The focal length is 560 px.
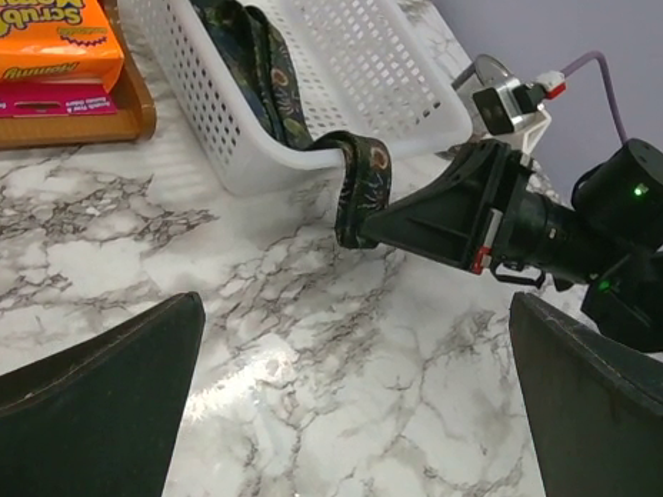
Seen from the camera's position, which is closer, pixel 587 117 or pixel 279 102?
pixel 279 102

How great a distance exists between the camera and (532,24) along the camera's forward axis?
0.83 meters

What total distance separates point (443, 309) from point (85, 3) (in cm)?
39.0

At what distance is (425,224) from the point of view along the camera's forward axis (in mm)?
413

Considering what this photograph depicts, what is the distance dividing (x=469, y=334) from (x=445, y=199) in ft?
0.61

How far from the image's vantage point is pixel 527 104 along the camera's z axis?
41.8 cm

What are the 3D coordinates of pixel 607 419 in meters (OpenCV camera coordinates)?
(0.043, 0.027, 0.084)

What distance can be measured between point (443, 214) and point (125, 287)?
0.23 metres

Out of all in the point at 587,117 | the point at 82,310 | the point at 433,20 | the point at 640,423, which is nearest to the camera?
the point at 640,423

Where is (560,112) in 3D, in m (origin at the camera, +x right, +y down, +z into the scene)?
(0.352, -0.209, 0.827)

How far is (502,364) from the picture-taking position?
1.806 ft

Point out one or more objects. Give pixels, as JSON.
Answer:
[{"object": "tie", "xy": [360, 179]}]

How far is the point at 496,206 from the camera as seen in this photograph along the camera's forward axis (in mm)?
407

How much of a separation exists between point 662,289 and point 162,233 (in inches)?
14.70

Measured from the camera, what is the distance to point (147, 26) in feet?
1.55

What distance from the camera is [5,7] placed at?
0.36m

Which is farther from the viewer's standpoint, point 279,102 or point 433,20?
point 433,20

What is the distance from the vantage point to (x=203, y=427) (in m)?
0.36
